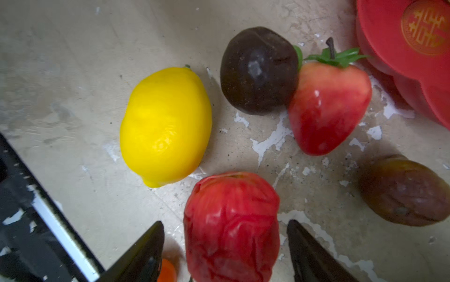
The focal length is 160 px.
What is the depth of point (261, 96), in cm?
11.4
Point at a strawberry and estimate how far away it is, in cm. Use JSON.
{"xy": [330, 101], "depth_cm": 11.6}
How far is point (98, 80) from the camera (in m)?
0.160
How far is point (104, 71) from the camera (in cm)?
16.0
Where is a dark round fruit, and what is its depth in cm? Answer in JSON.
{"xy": [260, 61], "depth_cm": 10.5}
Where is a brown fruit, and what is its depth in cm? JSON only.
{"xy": [405, 192], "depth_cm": 11.8}
